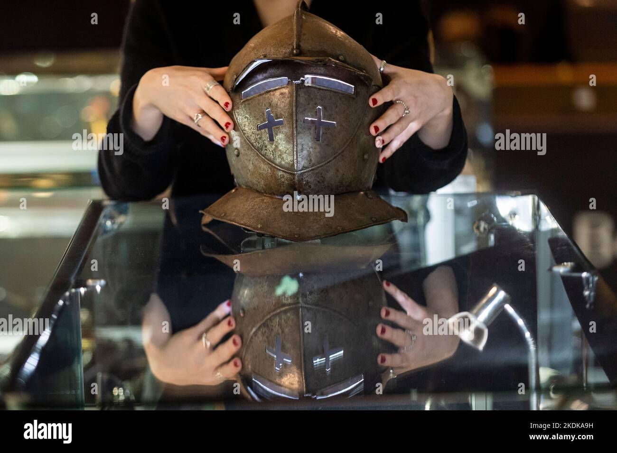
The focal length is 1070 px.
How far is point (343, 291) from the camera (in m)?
1.384
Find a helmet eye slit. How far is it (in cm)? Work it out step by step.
Position in the image: (329, 84)
Edges: (303, 78), (355, 90)
Size in pixels = √((355 − 303)² + (90 − 78)²) = 53 px
Physical size ≈ 7.6 cm
Depth = focal length × physical size / size in pixels = 1070 × 7.6 / 53 = 153.4 cm
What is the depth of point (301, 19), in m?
1.555
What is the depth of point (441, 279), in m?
1.423
